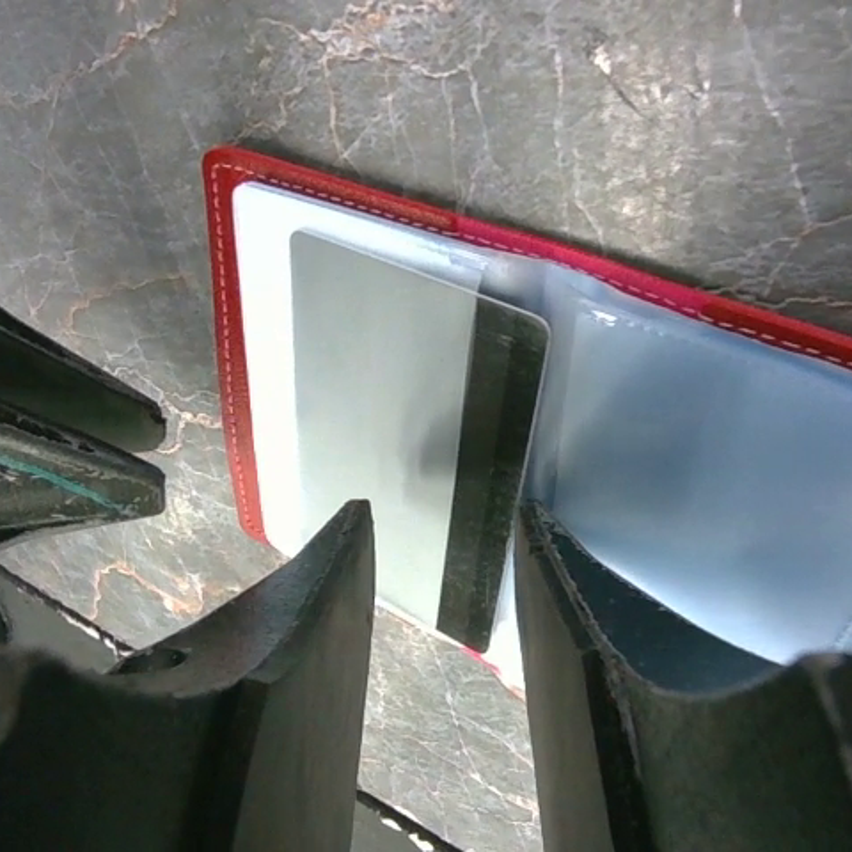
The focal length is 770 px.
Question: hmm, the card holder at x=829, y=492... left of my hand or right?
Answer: Right.

